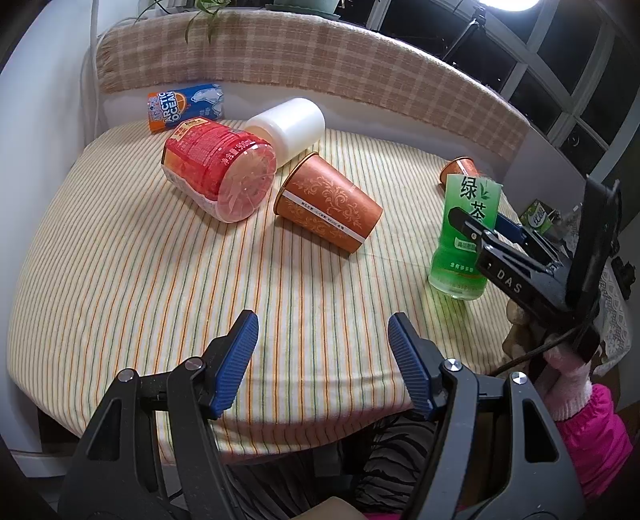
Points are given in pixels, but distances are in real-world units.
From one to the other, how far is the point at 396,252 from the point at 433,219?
0.101m

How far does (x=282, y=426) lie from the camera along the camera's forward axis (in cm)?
14.2

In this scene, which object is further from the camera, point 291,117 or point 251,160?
point 291,117

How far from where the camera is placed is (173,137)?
0.594 feet

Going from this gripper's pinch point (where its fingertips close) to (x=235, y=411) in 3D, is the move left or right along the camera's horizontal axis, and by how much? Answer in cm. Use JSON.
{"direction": "left", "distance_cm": 5.9}

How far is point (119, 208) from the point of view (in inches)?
7.83

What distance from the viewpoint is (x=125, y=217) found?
0.640ft

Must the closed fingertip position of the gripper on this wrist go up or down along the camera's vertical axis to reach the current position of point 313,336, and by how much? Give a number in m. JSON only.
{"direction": "down", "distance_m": 0.030}

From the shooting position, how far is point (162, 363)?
0.139m

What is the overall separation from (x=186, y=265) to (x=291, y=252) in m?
0.096

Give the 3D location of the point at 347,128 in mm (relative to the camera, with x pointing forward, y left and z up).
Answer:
(409, -47, 228)

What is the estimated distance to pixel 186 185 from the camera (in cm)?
18.7

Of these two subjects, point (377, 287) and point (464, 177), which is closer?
point (464, 177)

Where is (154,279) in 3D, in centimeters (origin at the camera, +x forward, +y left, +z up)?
(17.3, 14.2, -2.3)

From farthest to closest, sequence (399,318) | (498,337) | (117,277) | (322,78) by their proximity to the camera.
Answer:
(322,78), (498,337), (117,277), (399,318)

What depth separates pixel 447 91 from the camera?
0.339 meters

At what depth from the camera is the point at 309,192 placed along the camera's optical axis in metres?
0.198

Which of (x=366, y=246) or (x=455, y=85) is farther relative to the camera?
(x=455, y=85)

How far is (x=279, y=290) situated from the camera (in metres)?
0.200

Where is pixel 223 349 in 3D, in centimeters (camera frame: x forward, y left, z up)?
(8.2, 3.7, -3.6)

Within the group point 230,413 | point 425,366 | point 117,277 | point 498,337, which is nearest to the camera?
point 425,366

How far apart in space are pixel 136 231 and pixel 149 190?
0.059 metres

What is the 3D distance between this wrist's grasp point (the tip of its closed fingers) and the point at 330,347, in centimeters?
6.6

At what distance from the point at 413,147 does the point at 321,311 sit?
38.9 centimetres

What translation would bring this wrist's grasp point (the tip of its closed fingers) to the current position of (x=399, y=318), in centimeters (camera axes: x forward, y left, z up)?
(-2.7, -3.5, 0.6)

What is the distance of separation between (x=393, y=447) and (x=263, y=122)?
1.479 feet

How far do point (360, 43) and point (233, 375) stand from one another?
1.400ft
